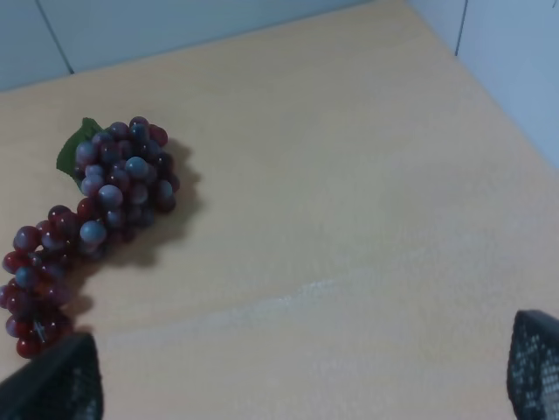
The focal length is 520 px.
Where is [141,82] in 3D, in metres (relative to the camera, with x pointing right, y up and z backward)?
(-0.159, 0.152, -0.616)

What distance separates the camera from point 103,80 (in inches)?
24.65

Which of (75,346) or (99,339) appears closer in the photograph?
(75,346)

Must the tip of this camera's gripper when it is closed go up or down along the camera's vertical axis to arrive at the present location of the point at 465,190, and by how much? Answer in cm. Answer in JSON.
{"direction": "up", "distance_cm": 5.1}

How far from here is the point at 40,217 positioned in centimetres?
49.8

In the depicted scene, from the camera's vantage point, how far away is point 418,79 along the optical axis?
560 mm

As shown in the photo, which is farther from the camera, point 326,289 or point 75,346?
point 326,289

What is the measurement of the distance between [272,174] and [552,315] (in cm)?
25.8

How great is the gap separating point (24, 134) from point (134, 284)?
256 mm

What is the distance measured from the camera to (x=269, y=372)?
1.232 ft

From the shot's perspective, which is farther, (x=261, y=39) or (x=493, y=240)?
(x=261, y=39)

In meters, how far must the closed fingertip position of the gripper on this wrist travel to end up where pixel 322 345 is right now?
0.27

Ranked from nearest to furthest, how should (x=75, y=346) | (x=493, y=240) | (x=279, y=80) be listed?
(x=75, y=346) → (x=493, y=240) → (x=279, y=80)

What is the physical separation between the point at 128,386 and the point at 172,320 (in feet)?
0.18

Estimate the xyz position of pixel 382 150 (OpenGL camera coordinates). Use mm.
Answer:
(100, 60, -501)

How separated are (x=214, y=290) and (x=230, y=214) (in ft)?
0.26

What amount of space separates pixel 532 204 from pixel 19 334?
41.9 centimetres

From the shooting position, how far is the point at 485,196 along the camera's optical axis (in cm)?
45.2

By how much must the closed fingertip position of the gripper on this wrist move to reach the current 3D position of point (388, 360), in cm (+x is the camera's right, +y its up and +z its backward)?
(7.3, -7.2, -25.1)

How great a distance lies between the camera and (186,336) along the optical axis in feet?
1.32

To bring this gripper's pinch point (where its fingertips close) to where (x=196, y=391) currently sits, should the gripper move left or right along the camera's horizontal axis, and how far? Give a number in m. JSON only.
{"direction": "left", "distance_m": 0.061}

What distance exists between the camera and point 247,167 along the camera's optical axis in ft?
1.67

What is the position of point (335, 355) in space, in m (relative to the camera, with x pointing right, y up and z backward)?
(0.042, -0.101, -0.377)

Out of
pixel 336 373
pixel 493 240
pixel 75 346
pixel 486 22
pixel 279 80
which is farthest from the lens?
pixel 279 80

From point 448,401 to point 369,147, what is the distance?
245 mm

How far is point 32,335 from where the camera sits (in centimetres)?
40.0

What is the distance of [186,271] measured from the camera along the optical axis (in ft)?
1.45
